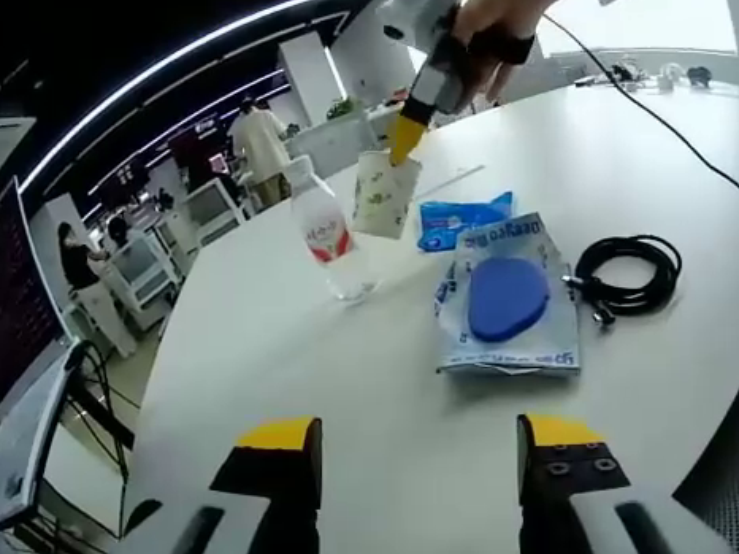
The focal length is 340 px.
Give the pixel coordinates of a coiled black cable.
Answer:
(630, 275)

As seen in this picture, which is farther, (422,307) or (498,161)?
(498,161)

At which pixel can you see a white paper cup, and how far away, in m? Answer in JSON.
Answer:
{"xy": [382, 196], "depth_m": 0.324}

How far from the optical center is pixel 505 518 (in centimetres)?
14.4

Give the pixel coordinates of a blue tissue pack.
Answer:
[465, 219]

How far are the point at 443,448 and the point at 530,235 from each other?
0.242 meters

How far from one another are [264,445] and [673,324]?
0.282 meters

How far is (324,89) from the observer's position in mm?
5161

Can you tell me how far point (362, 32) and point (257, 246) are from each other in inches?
215.10

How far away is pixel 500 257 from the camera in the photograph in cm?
33.0

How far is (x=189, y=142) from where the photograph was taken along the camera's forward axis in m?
2.924

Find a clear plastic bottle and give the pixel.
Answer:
(327, 235)

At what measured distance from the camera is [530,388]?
0.687 ft

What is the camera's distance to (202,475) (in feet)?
0.848

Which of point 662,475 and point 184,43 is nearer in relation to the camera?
point 662,475

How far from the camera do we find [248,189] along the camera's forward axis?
2.935 m

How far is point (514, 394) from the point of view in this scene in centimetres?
21.2

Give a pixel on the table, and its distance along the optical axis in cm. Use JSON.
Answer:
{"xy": [378, 370], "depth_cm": 29.1}

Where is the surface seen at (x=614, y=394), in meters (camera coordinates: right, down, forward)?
(0.160, 0.081, 0.169)

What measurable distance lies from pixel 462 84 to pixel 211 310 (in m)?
0.550

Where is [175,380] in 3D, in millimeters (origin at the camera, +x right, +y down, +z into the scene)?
(-298, 153, 428)

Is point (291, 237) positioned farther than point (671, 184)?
Yes
